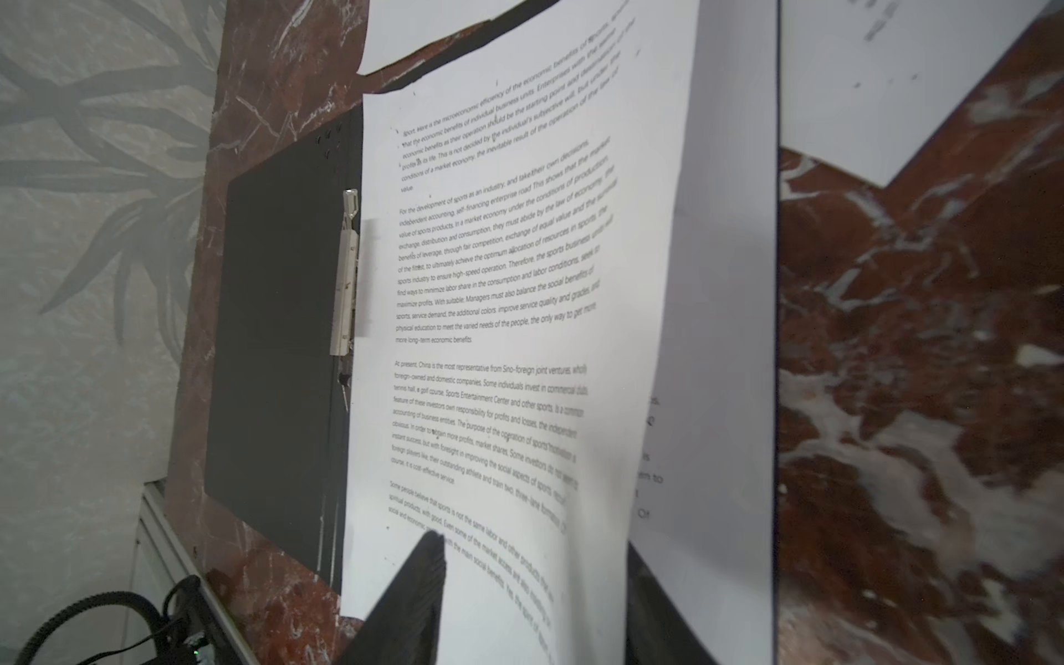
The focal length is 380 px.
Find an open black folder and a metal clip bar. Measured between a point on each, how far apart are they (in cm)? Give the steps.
Open black folder: at (275, 344), depth ≈ 31.6 cm
Metal clip bar: at (347, 270), depth ≈ 22.1 cm
Difference in the image plane ≈ 11.2 cm
Depth difference = 31.6 − 22.1 = 9.5 cm
Straight-line distance = √(difference in the image plane² + depth difference²) = √(11.2² + 9.5²) = 14.7 cm
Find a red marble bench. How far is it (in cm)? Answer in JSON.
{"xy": [922, 373], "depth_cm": 10.0}
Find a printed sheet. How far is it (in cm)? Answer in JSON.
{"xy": [490, 316], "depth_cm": 18.0}
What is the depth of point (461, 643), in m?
0.178
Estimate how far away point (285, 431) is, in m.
0.296
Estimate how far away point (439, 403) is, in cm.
19.7
